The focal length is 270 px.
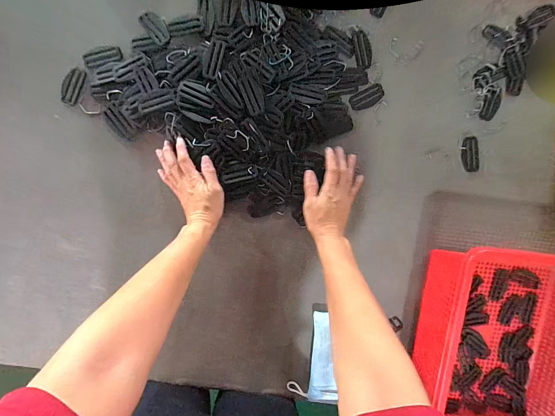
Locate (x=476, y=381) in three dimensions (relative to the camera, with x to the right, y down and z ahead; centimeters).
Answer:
(38.5, 33.6, 52.6)

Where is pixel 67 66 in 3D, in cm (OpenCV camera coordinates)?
(-33.8, -22.8, 43.6)

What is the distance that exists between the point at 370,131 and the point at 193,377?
53.7cm

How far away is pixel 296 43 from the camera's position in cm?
42.5

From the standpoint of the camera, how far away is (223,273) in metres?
0.487

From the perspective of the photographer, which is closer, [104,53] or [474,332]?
[104,53]

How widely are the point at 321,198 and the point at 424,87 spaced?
0.881 feet

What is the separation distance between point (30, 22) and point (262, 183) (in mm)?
435

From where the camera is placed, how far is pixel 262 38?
428 mm

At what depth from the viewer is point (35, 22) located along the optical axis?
1.389 ft

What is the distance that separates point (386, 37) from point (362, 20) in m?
0.049

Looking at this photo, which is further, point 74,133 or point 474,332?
point 474,332

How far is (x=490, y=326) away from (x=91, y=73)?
0.831 metres

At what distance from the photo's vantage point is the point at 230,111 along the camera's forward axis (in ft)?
1.388

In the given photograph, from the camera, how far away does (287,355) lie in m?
0.512

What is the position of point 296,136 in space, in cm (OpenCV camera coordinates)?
(3.1, -11.7, 44.5)

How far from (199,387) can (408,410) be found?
399mm

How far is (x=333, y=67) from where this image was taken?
43.9 centimetres

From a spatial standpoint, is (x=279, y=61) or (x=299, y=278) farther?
(x=299, y=278)

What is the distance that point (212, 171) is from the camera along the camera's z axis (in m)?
0.418

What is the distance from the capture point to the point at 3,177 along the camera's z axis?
0.461 metres
